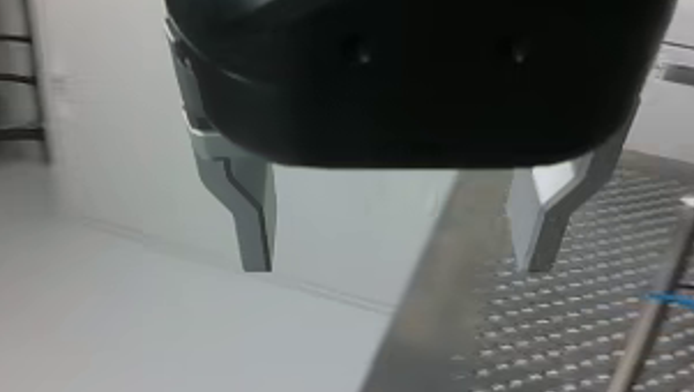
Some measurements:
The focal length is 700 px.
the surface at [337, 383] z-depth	1.35 m
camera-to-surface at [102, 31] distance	1.47 m
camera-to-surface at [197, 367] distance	1.34 m
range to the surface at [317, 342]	1.45 m
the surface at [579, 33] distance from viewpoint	0.08 m
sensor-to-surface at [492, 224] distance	0.60 m
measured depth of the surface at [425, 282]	0.51 m
